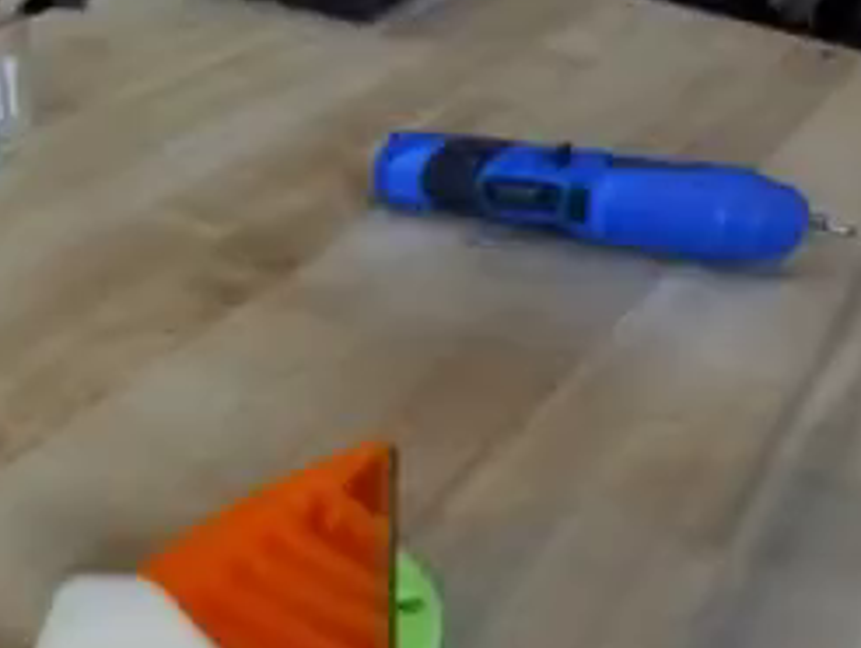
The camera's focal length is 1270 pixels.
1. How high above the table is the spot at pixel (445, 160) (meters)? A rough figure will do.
Its height is 0.03 m.
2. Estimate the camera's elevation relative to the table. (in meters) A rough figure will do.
The camera is at 0.29 m.
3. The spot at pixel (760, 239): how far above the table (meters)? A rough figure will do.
It's 0.02 m up.
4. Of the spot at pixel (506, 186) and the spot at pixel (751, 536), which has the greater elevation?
It's the spot at pixel (506, 186).
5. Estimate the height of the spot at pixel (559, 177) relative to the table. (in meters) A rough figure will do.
Its height is 0.03 m.
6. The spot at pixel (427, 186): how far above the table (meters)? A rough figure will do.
It's 0.02 m up.
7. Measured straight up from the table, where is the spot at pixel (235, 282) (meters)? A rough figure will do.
It's 0.00 m up.
